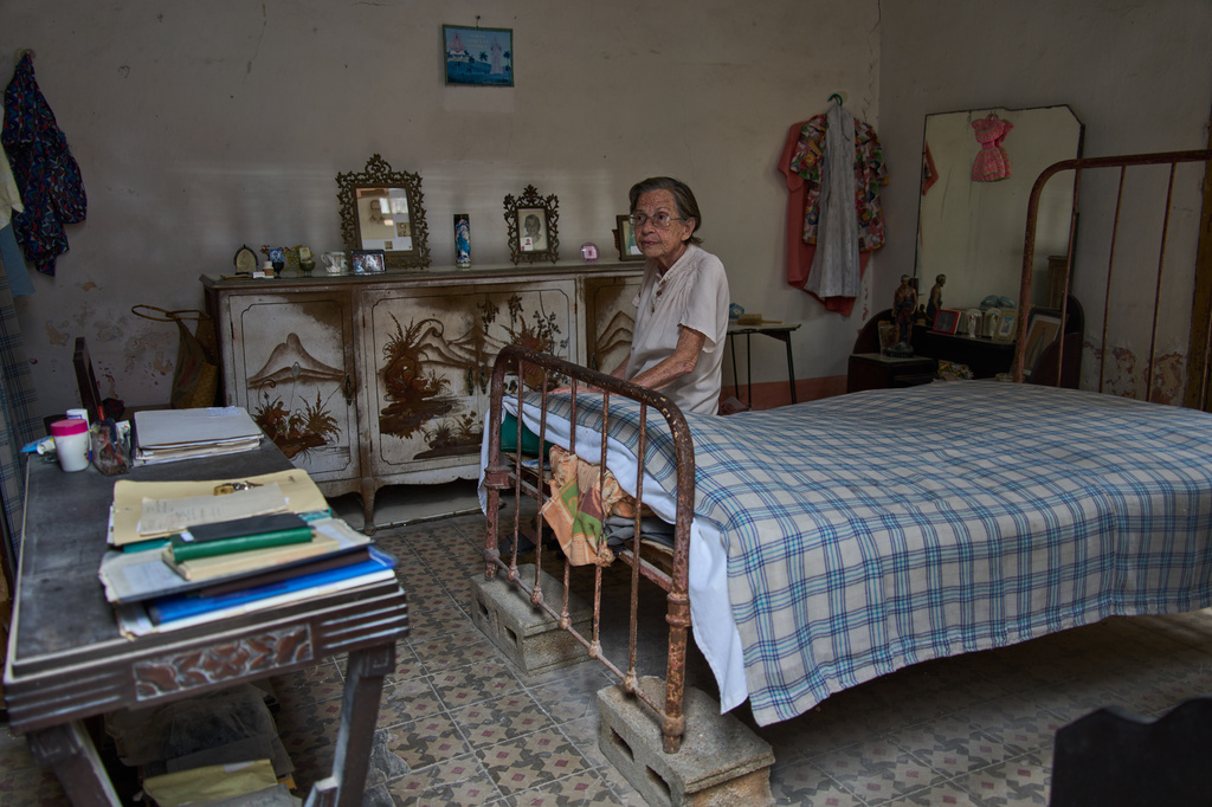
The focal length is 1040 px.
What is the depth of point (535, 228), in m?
4.085
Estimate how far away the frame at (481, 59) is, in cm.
410.0
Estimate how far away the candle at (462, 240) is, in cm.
403.0
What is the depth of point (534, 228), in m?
4.085
